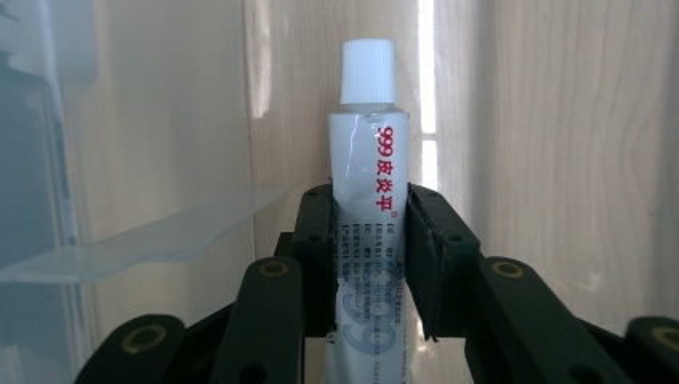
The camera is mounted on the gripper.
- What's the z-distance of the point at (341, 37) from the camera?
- 13.2 cm
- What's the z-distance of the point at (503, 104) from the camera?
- 13.5 cm
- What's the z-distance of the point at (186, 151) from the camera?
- 13.9 cm
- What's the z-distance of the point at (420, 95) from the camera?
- 13.5 cm
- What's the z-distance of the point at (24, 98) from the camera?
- 13.7 cm
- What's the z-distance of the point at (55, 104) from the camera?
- 13.7 cm
